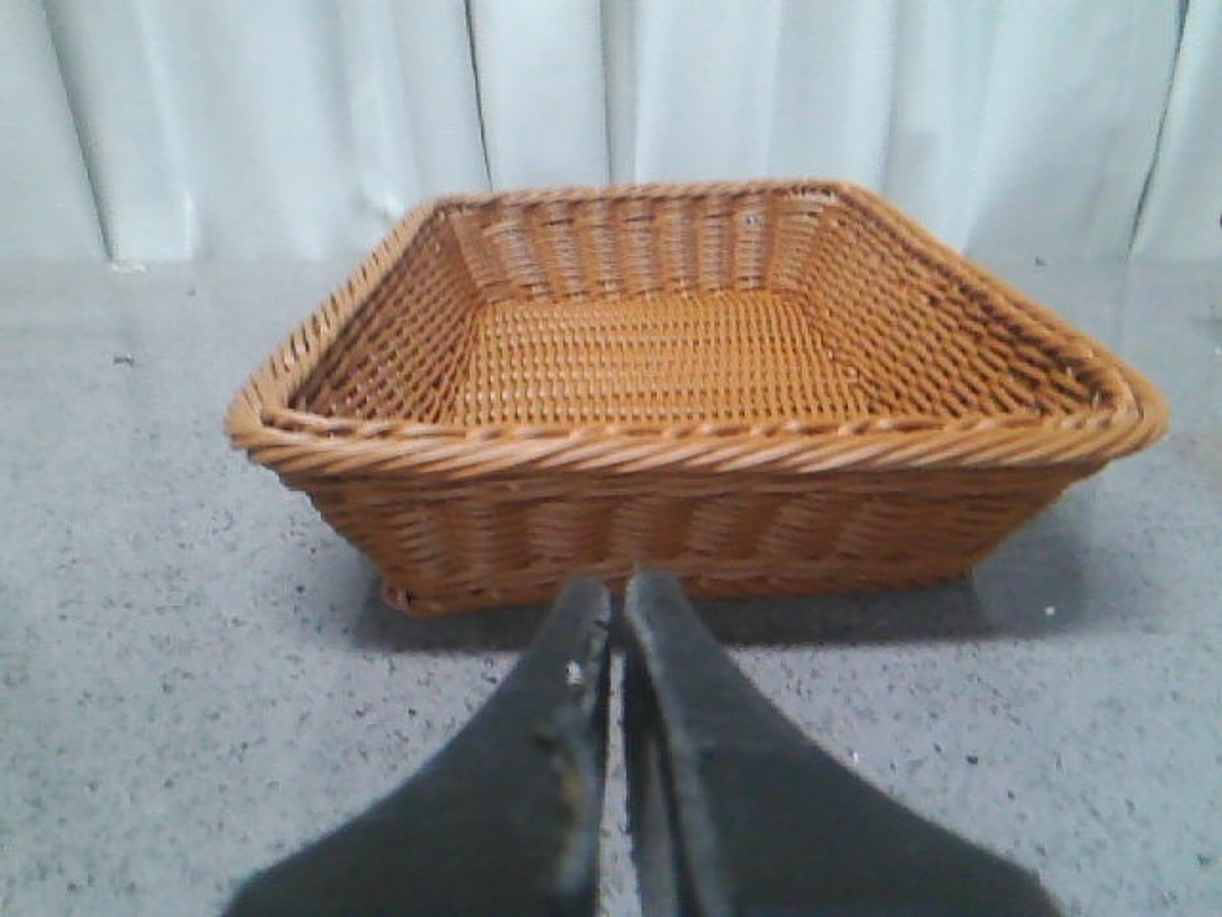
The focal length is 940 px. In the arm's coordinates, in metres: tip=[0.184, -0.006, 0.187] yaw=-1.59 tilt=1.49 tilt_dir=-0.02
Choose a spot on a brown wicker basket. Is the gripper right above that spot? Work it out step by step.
Brown wicker basket: at (688, 449)
Where the gripper would land: below the image
Offset right in the image ≈ 0.019 m
Offset up in the image ≈ 0.103 m
Image right, in the arm's axes = (cos(yaw), sin(yaw)) = (cos(-1.59), sin(-1.59)) = (-0.019, -1.000)
Image up, in the arm's axes = (-sin(yaw), cos(yaw)) = (1.000, -0.019)
Move = offset right × image right + offset up × image up = 0.019 × (-0.019, -1.000) + 0.103 × (1.000, -0.019) = (0.103, -0.021) m
New position = tip + move = (0.184, -0.006) + (0.103, -0.021) = (0.287, -0.027) m
Length of the move = √(0.103² + (-0.021)²) = 0.105 m
Lined up (within 0.02 m)? 0.105 ≥ 0.02, so no
